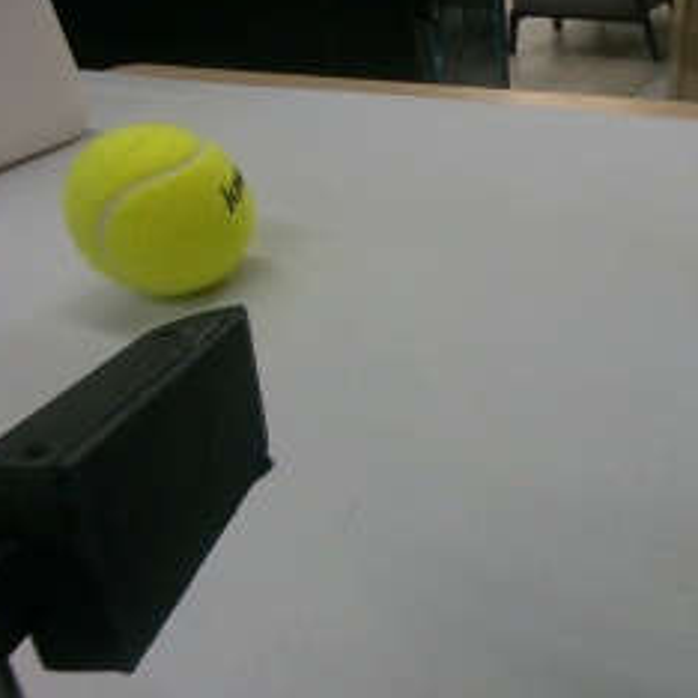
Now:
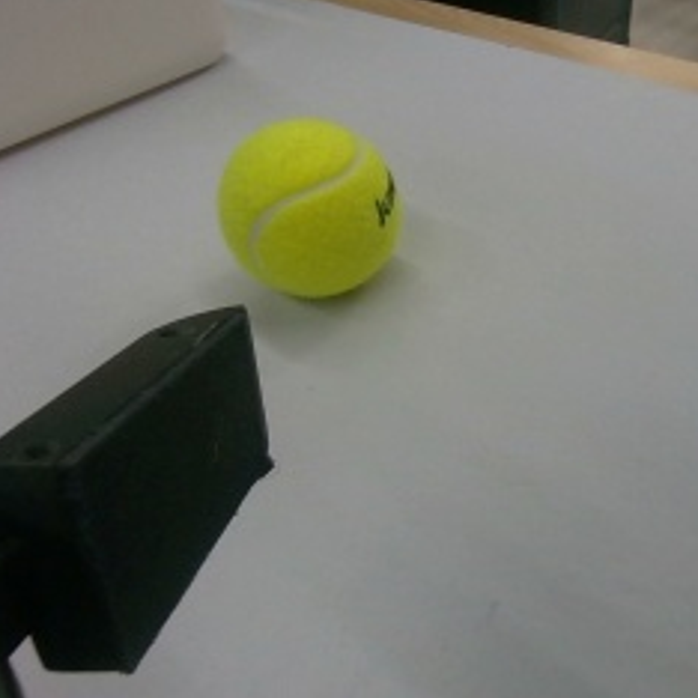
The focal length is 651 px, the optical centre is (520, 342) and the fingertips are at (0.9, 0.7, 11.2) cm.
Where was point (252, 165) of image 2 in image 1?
[91, 163]
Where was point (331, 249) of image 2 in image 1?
[180, 232]
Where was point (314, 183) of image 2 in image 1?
[156, 171]
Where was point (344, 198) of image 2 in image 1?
[188, 183]
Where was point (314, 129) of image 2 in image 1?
[154, 128]
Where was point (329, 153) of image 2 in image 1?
[169, 145]
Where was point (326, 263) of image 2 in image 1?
[178, 249]
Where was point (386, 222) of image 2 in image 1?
[235, 209]
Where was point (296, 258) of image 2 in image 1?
[146, 244]
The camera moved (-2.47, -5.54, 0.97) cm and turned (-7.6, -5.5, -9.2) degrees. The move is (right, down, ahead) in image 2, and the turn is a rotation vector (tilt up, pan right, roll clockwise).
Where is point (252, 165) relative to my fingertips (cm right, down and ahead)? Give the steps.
Match in image 1: (91, 163)
Lens distortion: small
Without the rotation = (91, 163) rotated by (7.6, 5.5, 9.2) degrees = (196, 17)
Parallax in y = 17 - 165 = -148 px
Pixels from centre = 17 - 342 = -325 px
Depth = (focal length × move down - pixels from centre × move ahead) / parallax = (651 × (-5.54) - (-325) × 0.97) / (-148) = (-3606.54 - (-315.25)) / (-148) = -3291.29 / (-148) = 22.2 cm
Right of the camera = (x - centre x) × depth / focal length = (252 - 520) × 22.2 / 651 = -9.1 cm
Down from the camera = (y - centre y) × depth / focal length = (165 - 342) × 22.2 / 651 = -6.0 cm
From the fingertips = (right, down, depth) - fingertips = (-9.1, -6.0, 22.2) - (0.9, 0.7, 11.2) = (-10.0, -6.7, 11.0) cm
Is that point where the fingertips would close? no
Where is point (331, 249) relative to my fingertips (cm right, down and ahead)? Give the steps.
Match in image 1: (180, 232)
Lens distortion: small
Without the rotation = (180, 232) rotated by (7.6, 5.5, 9.2) degrees = (273, 99)
Parallax in y = 99 - 249 = -150 px
Pixels from centre = 99 - 342 = -243 px
Depth = (focal length × move down - pixels from centre × move ahead) / parallax = (651 × (-5.54) - (-243) × 0.97) / (-150) = (-3606.54 - (-235.71)) / (-150) = -3370.83 / (-150) = 22.5 cm
Right of the camera = (x - centre x) × depth / focal length = (331 - 520) × 22.5 / 651 = -6.5 cm
Down from the camera = (y - centre y) × depth / focal length = (249 - 342) × 22.5 / 651 = -3.2 cm
From the fingertips = (right, down, depth) - fingertips = (-6.5, -3.2, 22.5) - (0.9, 0.7, 11.2) = (-7.4, -3.9, 11.3) cm
Is that point where the fingertips would close? no
